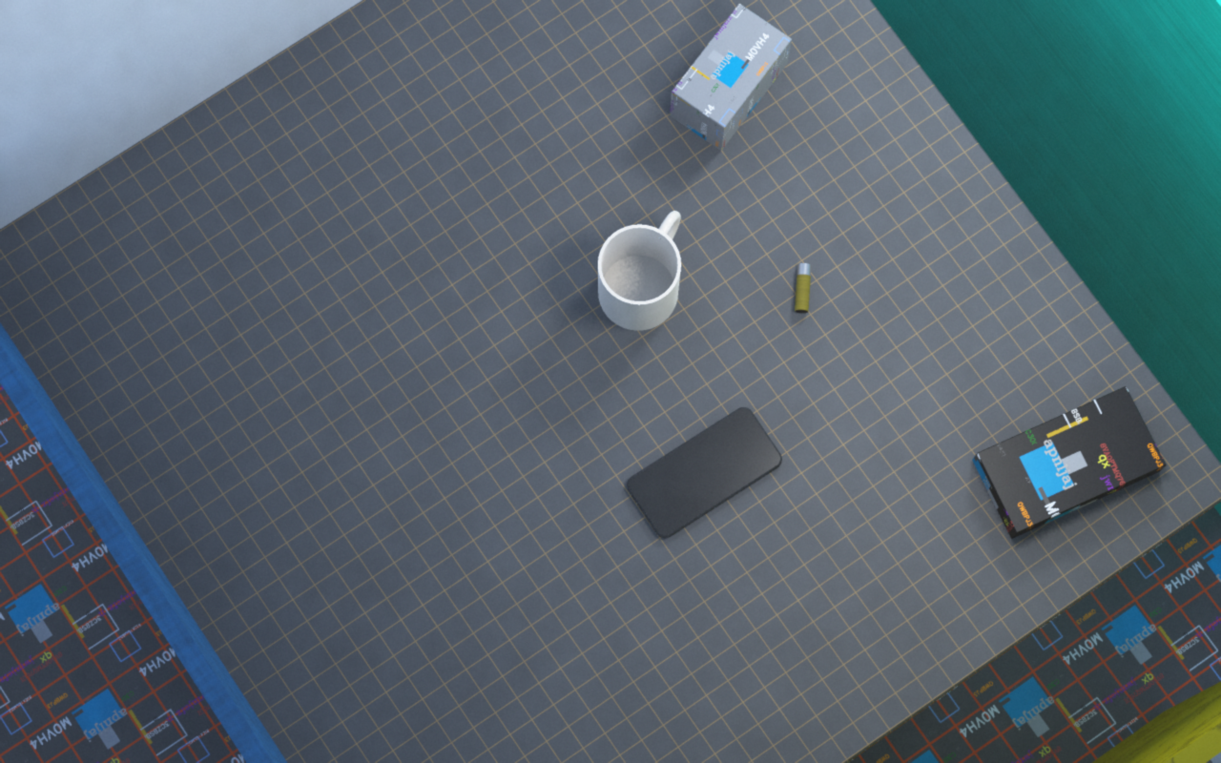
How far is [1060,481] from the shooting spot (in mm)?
2589

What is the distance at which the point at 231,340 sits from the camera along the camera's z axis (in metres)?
2.658

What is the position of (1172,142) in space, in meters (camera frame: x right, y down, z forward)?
(0.626, -0.266, 2.891)

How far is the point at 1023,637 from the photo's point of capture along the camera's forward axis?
2.588 metres

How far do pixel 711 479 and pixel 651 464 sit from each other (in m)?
0.062

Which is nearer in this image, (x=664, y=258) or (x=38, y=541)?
(x=664, y=258)

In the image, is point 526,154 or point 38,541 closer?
point 526,154

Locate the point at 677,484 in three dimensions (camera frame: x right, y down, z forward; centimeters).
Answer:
(6.8, 10.3, 261.5)

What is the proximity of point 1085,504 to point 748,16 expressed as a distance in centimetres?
60.2

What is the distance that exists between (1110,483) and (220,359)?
0.908m

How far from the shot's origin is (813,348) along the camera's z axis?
8.717 feet

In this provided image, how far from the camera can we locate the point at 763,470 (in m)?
2.618

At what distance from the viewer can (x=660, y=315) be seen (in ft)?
8.619

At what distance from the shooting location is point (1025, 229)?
8.816ft

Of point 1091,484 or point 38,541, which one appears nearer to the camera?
point 1091,484

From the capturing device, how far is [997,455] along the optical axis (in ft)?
8.515

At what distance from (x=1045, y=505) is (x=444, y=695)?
0.626m

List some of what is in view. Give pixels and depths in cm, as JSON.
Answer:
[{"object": "battery", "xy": [802, 288], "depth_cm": 265.7}]
